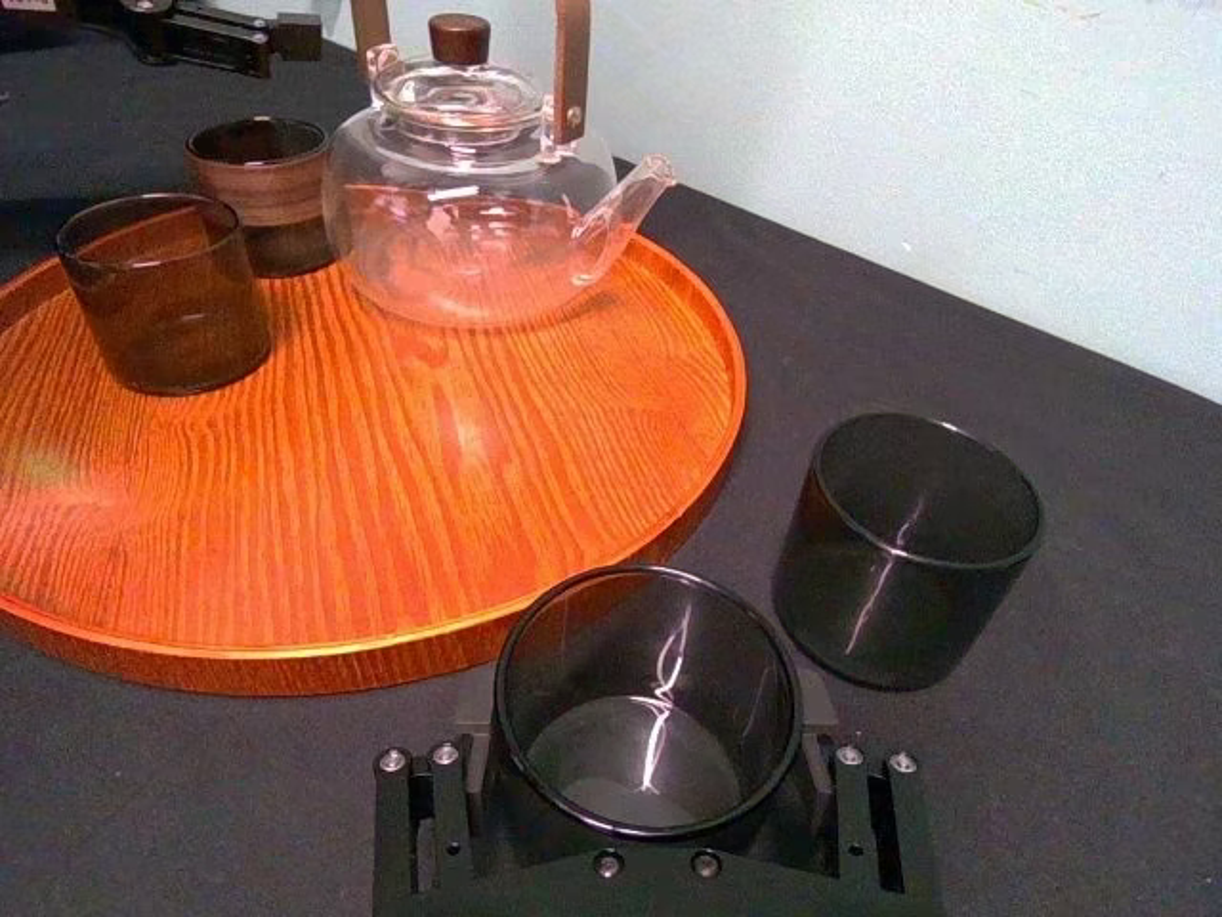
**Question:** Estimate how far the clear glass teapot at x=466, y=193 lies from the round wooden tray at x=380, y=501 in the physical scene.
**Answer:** About 14.0 centimetres.

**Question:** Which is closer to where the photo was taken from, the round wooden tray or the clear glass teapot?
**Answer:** That would be the round wooden tray.

